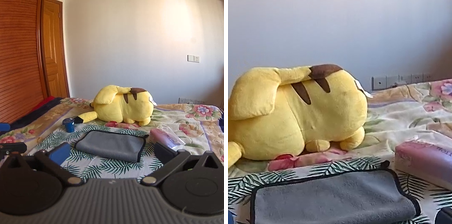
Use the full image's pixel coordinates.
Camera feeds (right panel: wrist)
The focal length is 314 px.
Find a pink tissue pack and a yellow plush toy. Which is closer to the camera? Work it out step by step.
Pink tissue pack: pixel (434, 162), depth ≈ 60.2 cm
Yellow plush toy: pixel (291, 116), depth ≈ 76.0 cm
Comparison: 60.2 < 76.0
Closer to the camera: pink tissue pack
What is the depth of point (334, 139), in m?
0.816
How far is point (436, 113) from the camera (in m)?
0.984
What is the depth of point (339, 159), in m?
0.768
